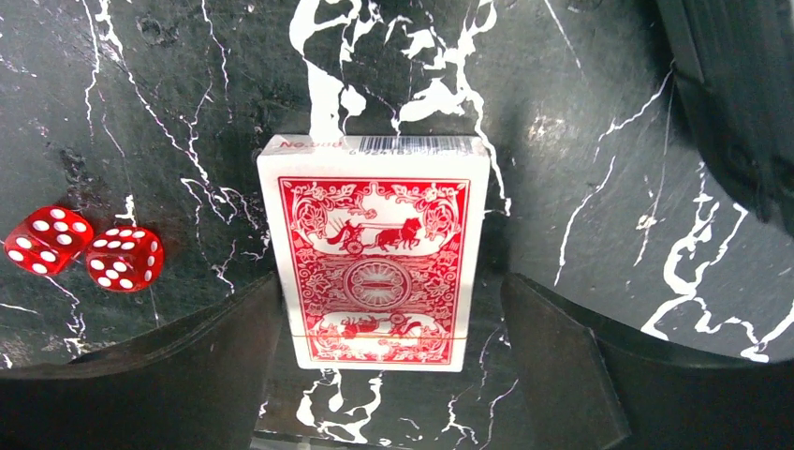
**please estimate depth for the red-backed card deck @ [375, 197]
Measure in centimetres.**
Estimated at 11.5 cm.

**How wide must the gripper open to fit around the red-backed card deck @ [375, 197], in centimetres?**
About 6.3 cm across.

